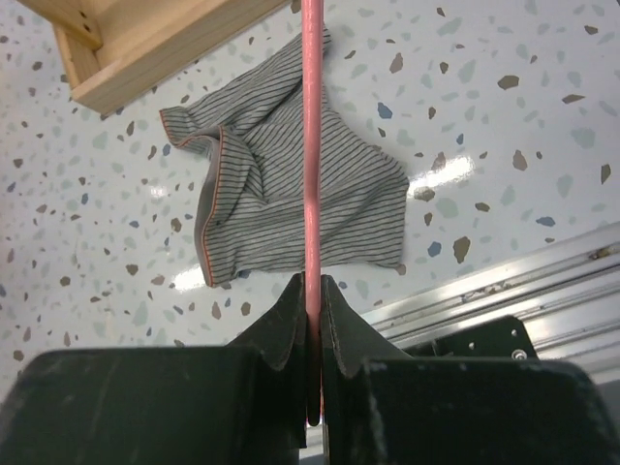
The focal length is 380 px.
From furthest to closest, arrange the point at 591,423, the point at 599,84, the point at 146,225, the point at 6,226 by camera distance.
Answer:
the point at 6,226 > the point at 146,225 > the point at 599,84 > the point at 591,423

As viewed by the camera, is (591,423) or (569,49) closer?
(591,423)

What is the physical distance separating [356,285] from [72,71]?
443 mm

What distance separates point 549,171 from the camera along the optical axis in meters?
0.36

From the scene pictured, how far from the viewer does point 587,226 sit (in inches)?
13.75

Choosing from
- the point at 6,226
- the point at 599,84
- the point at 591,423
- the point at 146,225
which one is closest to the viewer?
the point at 591,423

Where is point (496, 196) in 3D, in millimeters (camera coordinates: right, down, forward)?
(176, -42, 373)

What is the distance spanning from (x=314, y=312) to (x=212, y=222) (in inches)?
13.22

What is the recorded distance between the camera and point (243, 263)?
0.44 m

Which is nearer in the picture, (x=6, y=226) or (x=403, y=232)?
(x=403, y=232)

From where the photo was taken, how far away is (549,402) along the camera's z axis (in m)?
0.03

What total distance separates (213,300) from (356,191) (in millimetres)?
217

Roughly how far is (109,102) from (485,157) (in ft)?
1.53

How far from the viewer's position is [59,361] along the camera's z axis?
0.03 metres

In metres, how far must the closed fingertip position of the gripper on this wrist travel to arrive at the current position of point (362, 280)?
0.26

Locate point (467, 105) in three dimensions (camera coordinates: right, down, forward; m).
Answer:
(0.153, -0.136, 0.386)

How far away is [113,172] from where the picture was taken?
51.2 centimetres

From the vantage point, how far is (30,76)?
56.9 cm

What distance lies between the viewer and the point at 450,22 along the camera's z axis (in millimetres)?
396

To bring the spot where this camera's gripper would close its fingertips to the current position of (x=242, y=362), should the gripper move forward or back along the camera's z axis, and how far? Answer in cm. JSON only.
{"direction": "back", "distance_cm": 11.3}

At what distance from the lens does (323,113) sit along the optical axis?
0.40m

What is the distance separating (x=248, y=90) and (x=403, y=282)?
27.5 centimetres

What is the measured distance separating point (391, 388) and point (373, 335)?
0.06 meters

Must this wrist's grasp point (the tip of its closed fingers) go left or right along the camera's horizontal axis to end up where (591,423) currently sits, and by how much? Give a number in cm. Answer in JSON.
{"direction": "right", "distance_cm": 2.3}

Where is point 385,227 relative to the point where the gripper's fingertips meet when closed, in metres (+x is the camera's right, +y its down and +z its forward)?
(0.072, -0.030, 0.251)

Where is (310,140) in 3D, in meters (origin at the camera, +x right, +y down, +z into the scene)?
(-0.002, -0.022, 0.086)

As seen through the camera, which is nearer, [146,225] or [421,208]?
[421,208]
